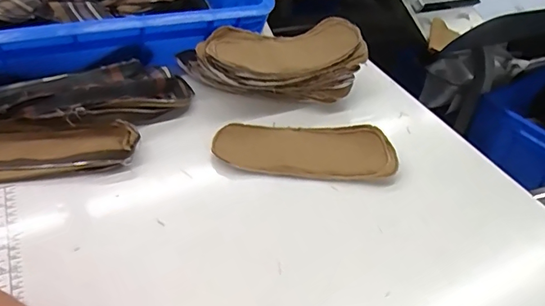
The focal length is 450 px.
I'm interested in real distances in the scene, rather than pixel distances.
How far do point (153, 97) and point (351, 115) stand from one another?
0.24 meters

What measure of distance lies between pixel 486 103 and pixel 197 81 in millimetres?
876

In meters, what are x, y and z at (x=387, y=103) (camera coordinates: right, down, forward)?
(0.151, -0.065, 0.588)

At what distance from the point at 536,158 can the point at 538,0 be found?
401 millimetres

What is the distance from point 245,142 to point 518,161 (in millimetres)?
888

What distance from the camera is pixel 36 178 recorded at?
0.43 meters

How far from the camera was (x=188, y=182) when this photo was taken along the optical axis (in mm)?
449

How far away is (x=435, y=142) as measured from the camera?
52.7cm

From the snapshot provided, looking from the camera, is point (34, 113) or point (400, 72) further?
point (400, 72)

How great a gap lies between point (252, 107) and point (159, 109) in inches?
4.35

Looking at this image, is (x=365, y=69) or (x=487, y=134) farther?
(x=487, y=134)

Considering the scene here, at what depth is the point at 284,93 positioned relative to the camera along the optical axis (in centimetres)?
55.3

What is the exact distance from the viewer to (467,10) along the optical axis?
40.51 inches

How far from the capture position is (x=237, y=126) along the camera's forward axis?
51.0cm

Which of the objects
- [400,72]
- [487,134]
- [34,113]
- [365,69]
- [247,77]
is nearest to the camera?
[34,113]

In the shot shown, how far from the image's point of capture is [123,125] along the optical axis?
1.582ft

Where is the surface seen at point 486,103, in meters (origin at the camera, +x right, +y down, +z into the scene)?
(0.557, -0.129, 1.162)

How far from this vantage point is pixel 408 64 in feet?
4.59

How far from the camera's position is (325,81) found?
1.815ft

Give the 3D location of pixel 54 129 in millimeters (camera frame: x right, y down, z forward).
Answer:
(-228, -25, 470)

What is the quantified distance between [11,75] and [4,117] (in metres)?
0.11

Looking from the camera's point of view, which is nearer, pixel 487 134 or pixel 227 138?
pixel 227 138

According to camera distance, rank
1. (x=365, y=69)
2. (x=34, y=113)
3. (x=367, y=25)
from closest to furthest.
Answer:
(x=34, y=113)
(x=365, y=69)
(x=367, y=25)
